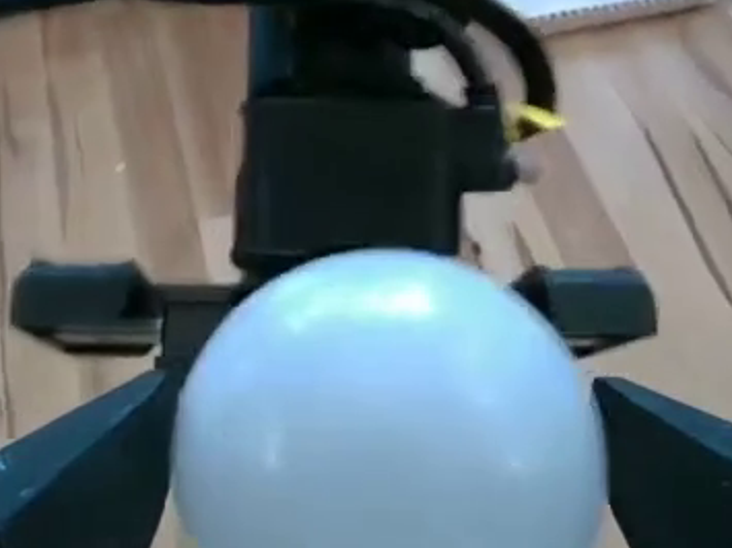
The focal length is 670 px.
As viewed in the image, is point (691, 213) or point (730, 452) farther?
point (691, 213)

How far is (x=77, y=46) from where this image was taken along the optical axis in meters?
0.50

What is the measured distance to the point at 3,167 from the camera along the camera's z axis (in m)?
0.44

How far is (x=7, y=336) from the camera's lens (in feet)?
1.28

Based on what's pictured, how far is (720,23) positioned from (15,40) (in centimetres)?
55.7

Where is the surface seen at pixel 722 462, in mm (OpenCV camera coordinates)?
(39, 21, 77)

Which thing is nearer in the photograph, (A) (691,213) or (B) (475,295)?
(B) (475,295)

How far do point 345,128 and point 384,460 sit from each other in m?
0.09

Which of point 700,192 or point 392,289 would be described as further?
point 700,192

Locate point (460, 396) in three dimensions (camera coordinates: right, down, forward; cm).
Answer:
(1.2, 1.6, 8.5)

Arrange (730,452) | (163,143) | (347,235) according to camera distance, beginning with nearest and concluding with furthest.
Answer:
1. (730,452)
2. (347,235)
3. (163,143)

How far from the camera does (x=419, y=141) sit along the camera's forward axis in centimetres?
14.8

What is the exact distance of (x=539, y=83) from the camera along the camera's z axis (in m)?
0.19

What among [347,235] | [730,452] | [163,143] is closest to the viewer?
[730,452]

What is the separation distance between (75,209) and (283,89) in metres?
0.33

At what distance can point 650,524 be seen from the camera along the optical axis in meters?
0.09

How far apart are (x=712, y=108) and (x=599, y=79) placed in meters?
0.08

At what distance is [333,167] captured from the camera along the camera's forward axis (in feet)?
0.48

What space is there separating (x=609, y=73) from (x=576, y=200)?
12.6 centimetres

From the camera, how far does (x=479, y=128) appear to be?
0.503 feet

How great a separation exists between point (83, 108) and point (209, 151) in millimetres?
102

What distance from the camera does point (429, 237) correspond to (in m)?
0.15

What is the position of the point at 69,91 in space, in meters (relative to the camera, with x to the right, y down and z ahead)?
(-0.221, -0.136, 0.478)
